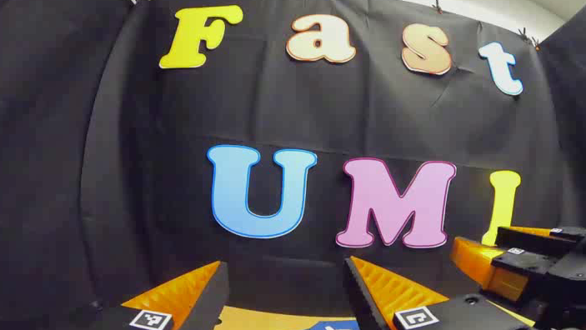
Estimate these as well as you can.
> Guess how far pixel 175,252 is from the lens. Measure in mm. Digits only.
802
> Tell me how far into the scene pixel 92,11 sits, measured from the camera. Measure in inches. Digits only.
23.9
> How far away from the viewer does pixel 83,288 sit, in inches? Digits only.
24.7
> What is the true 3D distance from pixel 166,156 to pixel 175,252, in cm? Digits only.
37.6
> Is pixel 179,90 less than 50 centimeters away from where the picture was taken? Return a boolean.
False
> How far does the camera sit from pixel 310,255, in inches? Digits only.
30.9
